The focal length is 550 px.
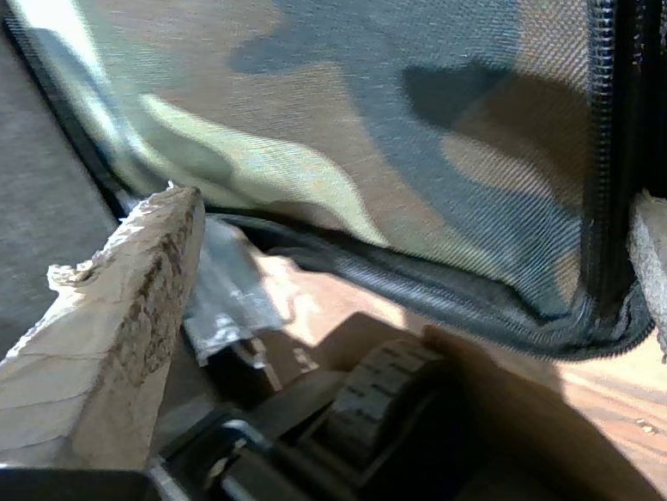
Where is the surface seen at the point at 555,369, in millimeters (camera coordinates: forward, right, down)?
(424, 174, 94)

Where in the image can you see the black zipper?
[615, 145]

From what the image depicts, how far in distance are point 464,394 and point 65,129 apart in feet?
1.844

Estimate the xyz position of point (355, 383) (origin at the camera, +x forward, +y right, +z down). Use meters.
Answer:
(0.481, 0.020, 0.115)

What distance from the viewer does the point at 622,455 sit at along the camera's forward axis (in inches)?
16.82

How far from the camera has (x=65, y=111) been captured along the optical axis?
66.8 cm

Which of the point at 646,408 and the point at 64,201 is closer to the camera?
the point at 646,408

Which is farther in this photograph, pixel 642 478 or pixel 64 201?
pixel 64 201

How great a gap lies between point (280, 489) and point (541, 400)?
0.227 m

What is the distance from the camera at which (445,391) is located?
19.93 inches

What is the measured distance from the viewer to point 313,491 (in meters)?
0.437

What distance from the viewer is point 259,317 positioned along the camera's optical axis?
0.793 metres

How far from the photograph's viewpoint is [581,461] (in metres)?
0.470

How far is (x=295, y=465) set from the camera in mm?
455

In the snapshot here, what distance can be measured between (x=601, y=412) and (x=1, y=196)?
0.658 m

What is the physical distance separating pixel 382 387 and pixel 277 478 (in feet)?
0.362

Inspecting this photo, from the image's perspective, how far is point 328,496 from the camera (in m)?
0.428

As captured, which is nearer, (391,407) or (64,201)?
(391,407)
